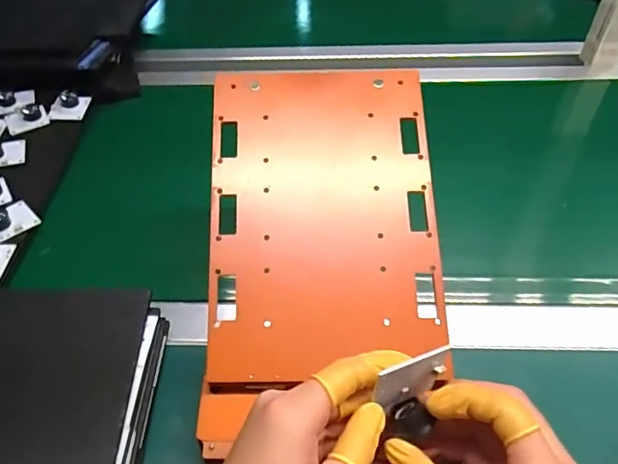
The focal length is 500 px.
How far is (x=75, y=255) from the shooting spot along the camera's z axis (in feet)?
1.821

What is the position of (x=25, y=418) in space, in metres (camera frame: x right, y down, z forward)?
(-0.262, 0.172, 0.446)

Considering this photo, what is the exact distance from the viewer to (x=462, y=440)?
28.7cm

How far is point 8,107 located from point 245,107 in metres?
0.399

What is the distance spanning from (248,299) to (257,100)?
0.504ft

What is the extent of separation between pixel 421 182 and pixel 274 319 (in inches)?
5.67

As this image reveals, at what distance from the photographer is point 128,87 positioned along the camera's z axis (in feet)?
2.269

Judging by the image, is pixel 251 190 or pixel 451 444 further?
pixel 251 190

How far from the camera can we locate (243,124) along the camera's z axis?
376 mm

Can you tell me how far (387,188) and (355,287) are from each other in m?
0.076

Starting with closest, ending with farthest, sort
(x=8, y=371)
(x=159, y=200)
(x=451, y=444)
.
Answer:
1. (x=451, y=444)
2. (x=8, y=371)
3. (x=159, y=200)

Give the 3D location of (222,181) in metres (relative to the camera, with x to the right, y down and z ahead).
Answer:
(-0.064, -0.037, 0.364)

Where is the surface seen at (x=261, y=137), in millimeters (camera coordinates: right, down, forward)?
(-36, -71, 376)

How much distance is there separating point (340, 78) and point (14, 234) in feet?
1.106

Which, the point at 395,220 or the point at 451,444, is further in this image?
the point at 395,220

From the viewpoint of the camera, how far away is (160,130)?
71.8 centimetres

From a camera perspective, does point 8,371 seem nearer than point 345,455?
No

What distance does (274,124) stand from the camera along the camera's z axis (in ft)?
1.247

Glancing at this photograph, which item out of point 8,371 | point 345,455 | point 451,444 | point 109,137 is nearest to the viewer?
point 345,455

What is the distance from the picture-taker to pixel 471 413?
0.259m

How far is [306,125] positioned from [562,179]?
2.111ft

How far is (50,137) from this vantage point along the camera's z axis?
574mm

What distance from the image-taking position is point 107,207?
24.46 inches
